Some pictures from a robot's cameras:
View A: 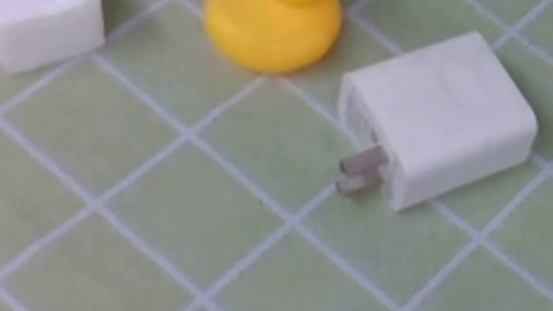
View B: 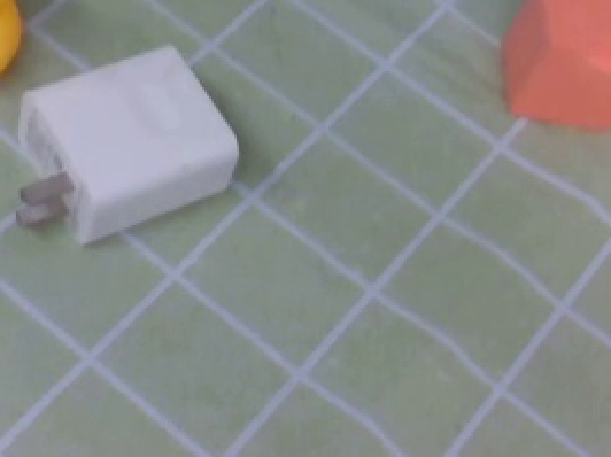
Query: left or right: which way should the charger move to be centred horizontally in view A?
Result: left
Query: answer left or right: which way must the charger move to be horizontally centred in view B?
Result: right
